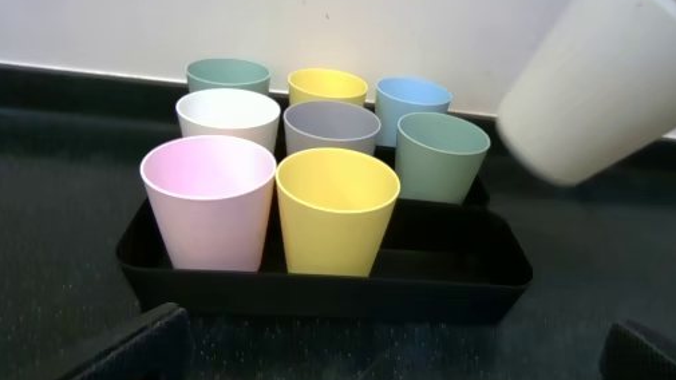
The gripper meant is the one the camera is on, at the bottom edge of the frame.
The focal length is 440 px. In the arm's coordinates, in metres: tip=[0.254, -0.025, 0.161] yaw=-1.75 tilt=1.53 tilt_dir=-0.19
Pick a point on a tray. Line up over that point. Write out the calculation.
Tray: at (316, 295)
Going straight down, the gripper lands: below the image
Gap right in the image ≈ -0.029 m
Gap up in the image ≈ 0.135 m
Image right, in the arm's axes = (cos(yaw), sin(yaw)) = (cos(-1.75), sin(-1.75)) = (-0.178, -0.984)
Image up, in the arm's axes = (-sin(yaw), cos(yaw)) = (0.984, -0.178)
Move = gap right × image right + gap up × image up = -0.029 × (-0.178, -0.984) + 0.135 × (0.984, -0.178) = (0.138, 0.005) m
New position = tip + move = (0.254, -0.025) + (0.138, 0.005) = (0.392, -0.020) m
Distance to move = √(0.138² + 0.005²) = 0.138 m
Lined up already (within 0.02 m)? 0.138 ≥ 0.02, so no
